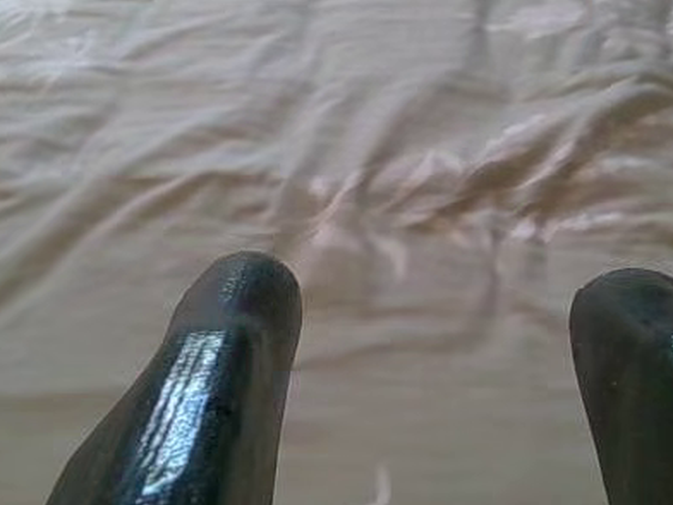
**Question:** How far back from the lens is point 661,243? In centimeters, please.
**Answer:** 39 centimeters

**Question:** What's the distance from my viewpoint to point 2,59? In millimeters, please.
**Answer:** 565 millimeters

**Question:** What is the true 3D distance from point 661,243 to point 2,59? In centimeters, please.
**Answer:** 50 centimeters

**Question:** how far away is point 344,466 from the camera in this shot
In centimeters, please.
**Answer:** 33 centimeters

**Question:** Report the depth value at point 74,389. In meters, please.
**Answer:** 0.37 meters

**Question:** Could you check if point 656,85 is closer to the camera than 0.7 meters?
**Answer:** yes

